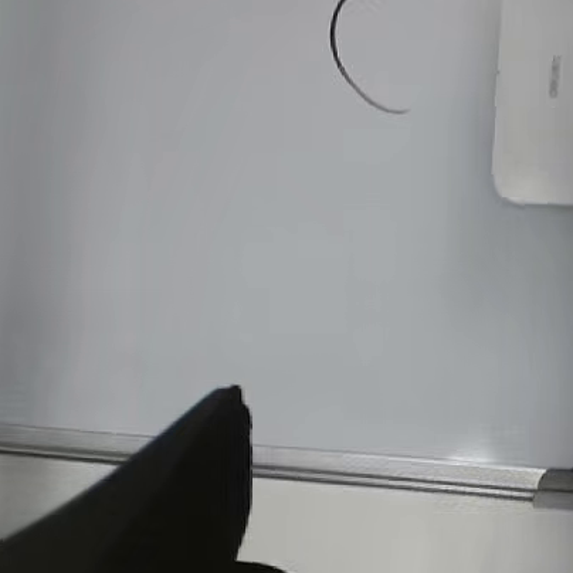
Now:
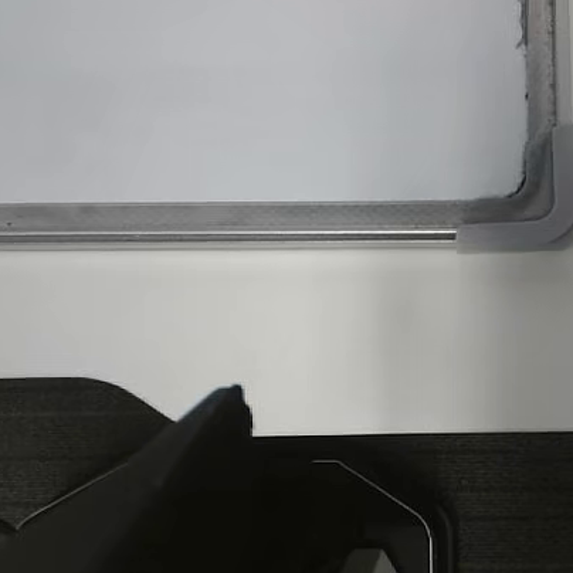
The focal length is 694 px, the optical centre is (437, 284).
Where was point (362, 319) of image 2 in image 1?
[461, 546]
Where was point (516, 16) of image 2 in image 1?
out of view
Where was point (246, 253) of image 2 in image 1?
[380, 488]
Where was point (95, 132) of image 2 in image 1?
[280, 393]
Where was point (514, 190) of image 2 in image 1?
out of view
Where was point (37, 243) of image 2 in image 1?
hidden
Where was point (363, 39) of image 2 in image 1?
[472, 339]
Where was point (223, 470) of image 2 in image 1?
on the gripper
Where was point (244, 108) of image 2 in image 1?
[384, 384]
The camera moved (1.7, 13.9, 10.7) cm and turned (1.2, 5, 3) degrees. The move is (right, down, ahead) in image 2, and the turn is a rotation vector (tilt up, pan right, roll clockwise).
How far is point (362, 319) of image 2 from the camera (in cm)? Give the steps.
Same point in image 1: (461, 546)
Lens distortion: small
With the camera's turn undone = (461, 546) rotated by (-1.2, -5, -3) degrees = (415, 563)
Disparity in y = 563 - 319 = 244 px
Pixels from centre = 563 - 284 = 279 px
Depth = (focal length · move down - pixels from centre · move ahead) / disparity = (694 · 13.9 - 279 · 10.7) / 244 = (9646.6 - 2985.3) / 244 = 6661.3 / 244 = 27.3 cm
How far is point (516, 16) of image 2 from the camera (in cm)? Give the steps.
Same point in image 1: out of view, so can't triangulate
Depth by eye ≈ 28.3 cm
